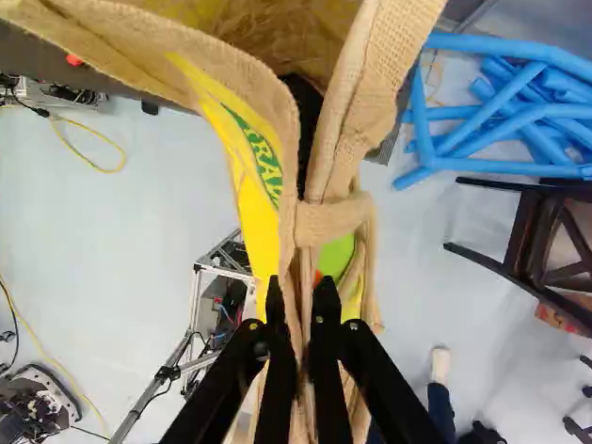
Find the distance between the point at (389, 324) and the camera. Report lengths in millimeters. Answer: Roughly 1314 mm.
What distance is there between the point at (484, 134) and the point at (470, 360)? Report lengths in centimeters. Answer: It's about 136.1 cm.
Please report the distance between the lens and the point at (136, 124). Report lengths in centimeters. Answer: Around 113.7 cm.
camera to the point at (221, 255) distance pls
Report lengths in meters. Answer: I'd say 0.737 m.
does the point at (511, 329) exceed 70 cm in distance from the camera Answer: yes
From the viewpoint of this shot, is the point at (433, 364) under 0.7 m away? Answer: no
